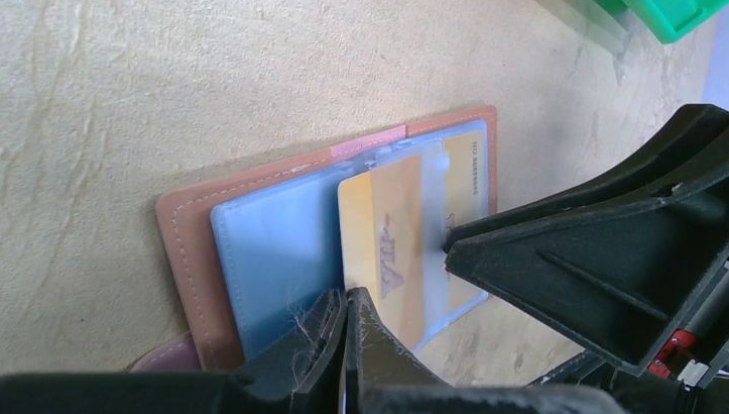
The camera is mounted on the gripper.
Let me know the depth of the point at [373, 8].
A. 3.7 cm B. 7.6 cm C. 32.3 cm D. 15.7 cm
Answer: D
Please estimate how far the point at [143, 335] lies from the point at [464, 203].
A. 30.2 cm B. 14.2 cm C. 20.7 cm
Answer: B
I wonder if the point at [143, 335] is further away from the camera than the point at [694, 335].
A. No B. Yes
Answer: A
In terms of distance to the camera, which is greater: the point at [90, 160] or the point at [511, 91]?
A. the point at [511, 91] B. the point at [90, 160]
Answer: A
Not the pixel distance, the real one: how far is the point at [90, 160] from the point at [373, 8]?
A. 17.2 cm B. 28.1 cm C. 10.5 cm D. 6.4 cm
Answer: C
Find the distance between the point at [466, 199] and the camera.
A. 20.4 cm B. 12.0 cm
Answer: A
